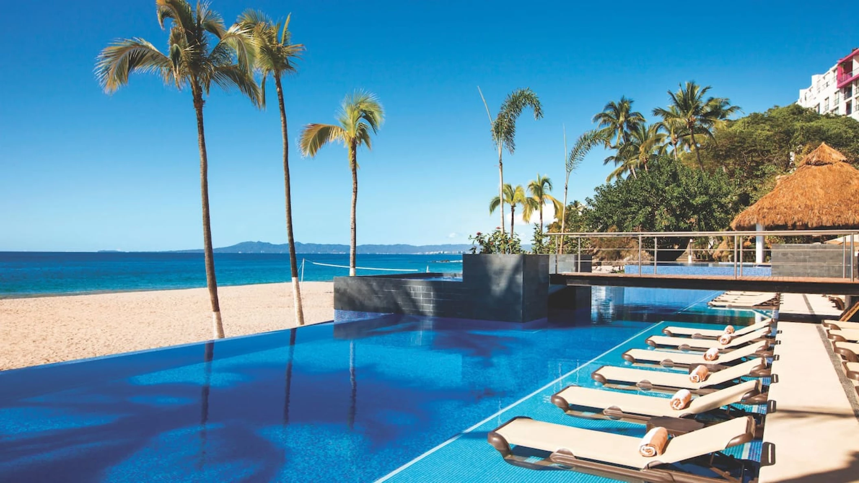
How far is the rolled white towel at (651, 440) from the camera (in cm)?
328.1
